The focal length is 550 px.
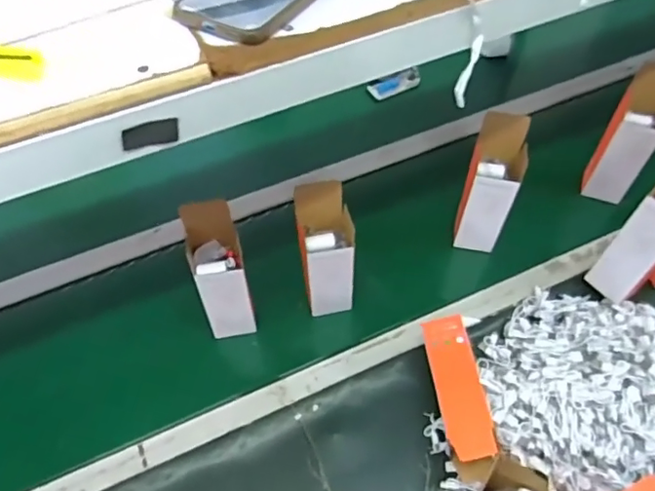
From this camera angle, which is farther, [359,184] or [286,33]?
[359,184]

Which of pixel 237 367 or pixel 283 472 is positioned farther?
pixel 237 367

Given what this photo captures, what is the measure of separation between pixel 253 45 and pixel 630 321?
714 millimetres

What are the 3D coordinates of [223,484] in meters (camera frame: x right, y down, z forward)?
(-0.133, 0.308, 0.713)

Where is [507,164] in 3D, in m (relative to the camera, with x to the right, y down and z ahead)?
(0.262, -0.119, 0.809)

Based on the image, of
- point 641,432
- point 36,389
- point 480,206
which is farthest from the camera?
point 36,389

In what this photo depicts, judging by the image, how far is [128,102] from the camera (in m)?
0.35

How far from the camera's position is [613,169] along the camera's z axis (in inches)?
35.80

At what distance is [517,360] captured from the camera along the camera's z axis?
79.1 cm

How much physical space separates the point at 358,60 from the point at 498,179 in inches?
17.59

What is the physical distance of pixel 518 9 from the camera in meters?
0.43

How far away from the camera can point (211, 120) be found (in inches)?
15.49

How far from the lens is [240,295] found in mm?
743

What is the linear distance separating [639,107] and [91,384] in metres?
0.98

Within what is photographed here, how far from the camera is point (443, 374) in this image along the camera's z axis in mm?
728

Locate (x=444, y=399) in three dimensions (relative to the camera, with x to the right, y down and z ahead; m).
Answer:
(0.149, 0.196, 0.702)

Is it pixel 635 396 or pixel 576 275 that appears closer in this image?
pixel 635 396

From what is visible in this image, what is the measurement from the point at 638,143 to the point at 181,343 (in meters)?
0.78

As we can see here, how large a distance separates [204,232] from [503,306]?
1.543 feet

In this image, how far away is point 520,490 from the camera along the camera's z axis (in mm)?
555

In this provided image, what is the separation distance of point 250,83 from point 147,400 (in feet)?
2.13

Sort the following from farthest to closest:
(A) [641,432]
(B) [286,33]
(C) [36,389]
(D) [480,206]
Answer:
(C) [36,389] → (D) [480,206] → (A) [641,432] → (B) [286,33]

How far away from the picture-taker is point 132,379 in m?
0.90
